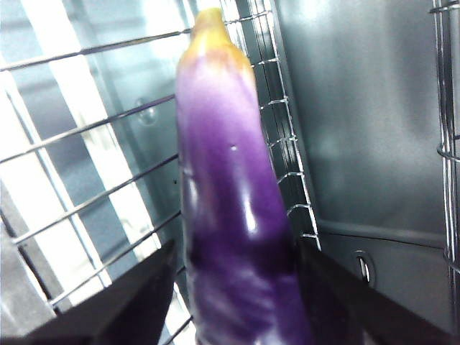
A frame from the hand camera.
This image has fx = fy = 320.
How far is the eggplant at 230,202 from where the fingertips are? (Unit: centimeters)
2.6 centimeters.

